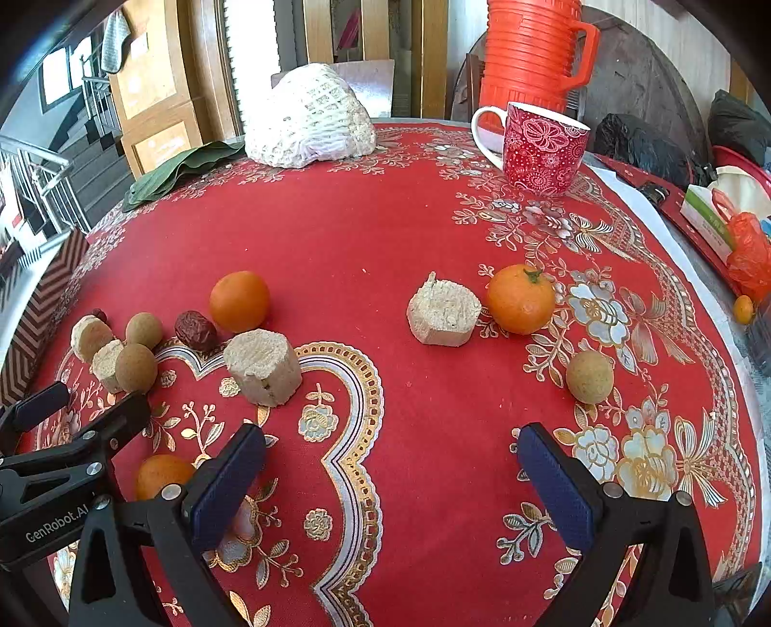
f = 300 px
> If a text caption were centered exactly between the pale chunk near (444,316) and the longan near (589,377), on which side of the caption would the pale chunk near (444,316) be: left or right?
left
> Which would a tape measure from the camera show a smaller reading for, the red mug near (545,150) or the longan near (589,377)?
the longan
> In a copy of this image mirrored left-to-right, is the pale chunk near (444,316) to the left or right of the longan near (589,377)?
right
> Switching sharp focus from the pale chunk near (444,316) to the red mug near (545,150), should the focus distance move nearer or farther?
farther
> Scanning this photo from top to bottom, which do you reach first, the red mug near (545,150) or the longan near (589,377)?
the red mug
